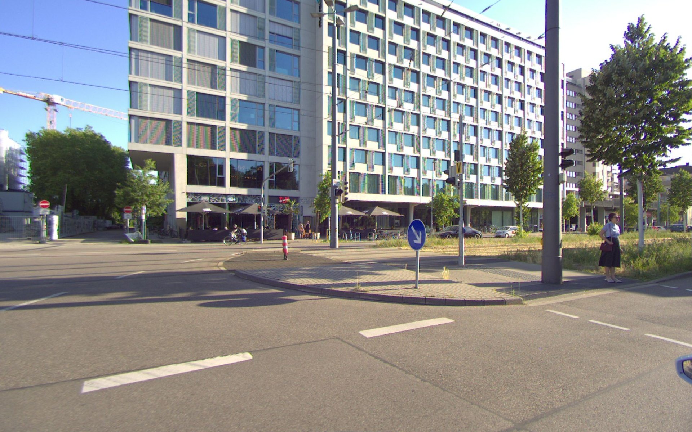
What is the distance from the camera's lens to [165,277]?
8.30 meters

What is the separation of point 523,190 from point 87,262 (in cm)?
2614

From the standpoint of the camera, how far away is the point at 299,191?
41.9 meters

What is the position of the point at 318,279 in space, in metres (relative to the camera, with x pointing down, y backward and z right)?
(1.22, -7.37, -0.63)

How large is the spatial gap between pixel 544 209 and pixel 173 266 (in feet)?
32.5

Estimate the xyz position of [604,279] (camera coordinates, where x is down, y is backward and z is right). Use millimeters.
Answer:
(1467, -8898, 6422)

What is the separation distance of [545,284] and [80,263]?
1316cm

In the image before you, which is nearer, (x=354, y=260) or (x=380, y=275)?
(x=380, y=275)

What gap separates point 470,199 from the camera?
5359cm

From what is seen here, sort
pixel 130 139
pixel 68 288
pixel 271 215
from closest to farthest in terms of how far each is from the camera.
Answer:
pixel 68 288 → pixel 130 139 → pixel 271 215

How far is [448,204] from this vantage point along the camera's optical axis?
42.0m

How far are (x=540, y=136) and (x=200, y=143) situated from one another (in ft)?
115

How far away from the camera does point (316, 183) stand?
116ft

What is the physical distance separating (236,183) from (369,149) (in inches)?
655

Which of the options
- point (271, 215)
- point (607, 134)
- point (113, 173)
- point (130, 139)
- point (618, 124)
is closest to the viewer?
point (607, 134)

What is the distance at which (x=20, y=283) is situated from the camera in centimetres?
732

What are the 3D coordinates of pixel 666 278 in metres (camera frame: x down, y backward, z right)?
(1.53, -9.47, 8.47)

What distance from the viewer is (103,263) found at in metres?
11.1

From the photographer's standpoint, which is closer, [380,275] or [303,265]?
[380,275]

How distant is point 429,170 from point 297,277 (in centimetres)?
4439

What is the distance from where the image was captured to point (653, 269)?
33.6ft

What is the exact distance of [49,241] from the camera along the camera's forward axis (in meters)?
27.1
